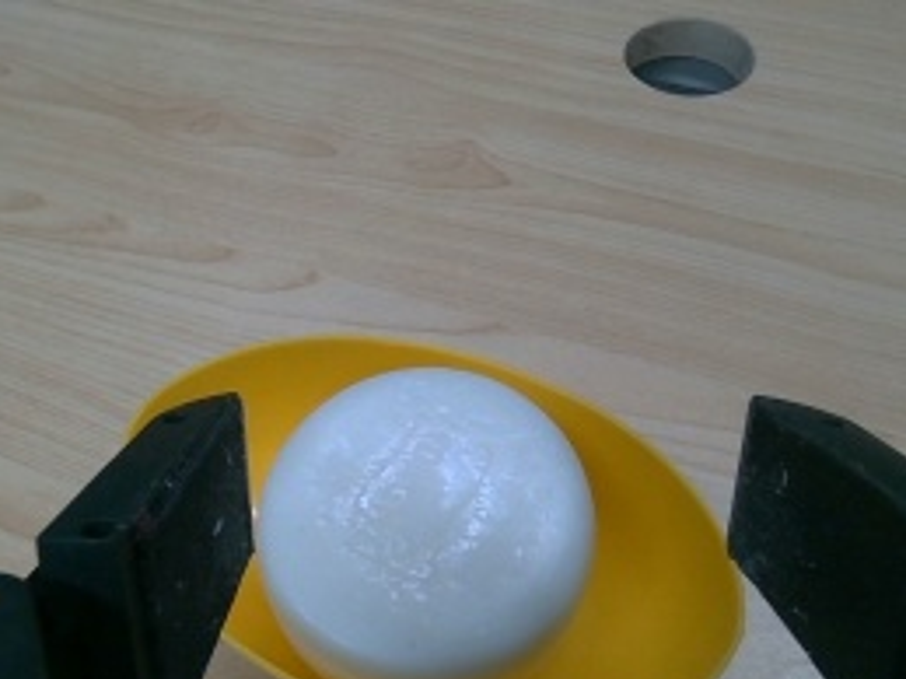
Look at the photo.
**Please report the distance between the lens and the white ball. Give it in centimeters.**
Somewhere near 13.8 cm.

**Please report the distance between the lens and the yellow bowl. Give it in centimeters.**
Somewhere near 14.6 cm.

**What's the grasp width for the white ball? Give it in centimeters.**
About 6.2 cm, judging by the image.

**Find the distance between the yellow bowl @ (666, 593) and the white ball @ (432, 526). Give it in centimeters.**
roughly 4.8 cm

